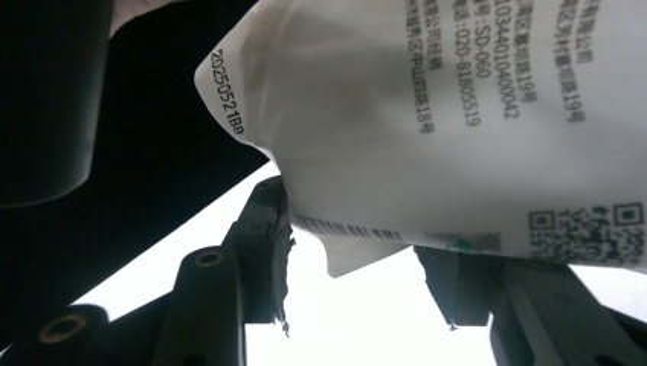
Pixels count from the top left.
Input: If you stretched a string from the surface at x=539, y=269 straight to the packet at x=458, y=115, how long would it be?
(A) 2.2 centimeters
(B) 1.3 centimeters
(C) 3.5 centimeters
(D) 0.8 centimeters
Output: C
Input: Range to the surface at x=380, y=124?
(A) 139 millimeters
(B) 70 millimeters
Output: B
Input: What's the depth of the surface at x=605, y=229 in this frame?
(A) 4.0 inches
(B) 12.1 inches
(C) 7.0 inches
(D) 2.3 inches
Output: D
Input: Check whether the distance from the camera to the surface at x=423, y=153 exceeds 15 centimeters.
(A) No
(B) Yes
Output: A
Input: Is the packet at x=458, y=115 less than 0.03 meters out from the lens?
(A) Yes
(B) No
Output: B
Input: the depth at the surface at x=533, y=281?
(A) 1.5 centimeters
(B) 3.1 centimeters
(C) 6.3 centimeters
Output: C
